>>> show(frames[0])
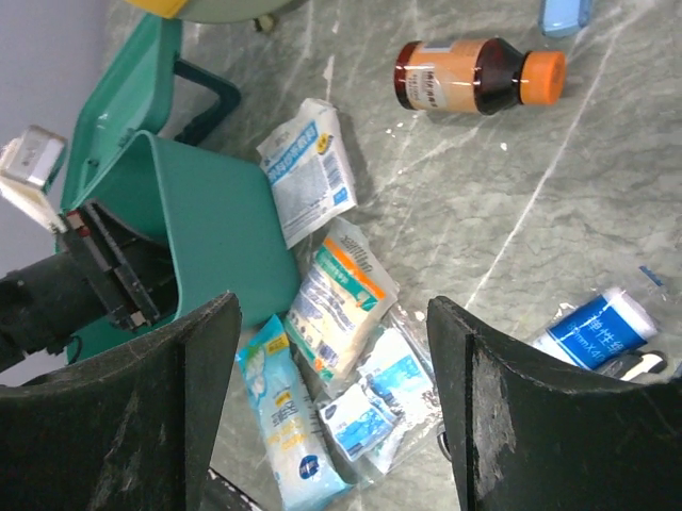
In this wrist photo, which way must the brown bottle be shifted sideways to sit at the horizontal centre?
left

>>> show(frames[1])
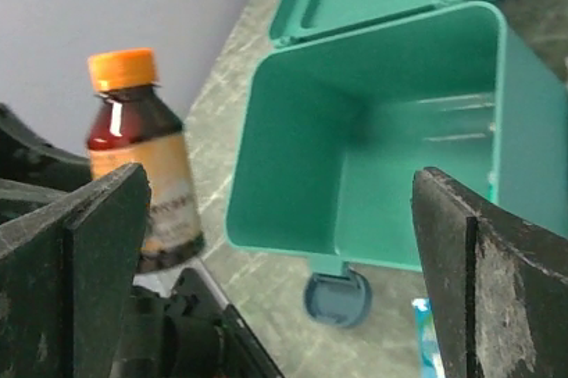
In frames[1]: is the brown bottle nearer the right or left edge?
left

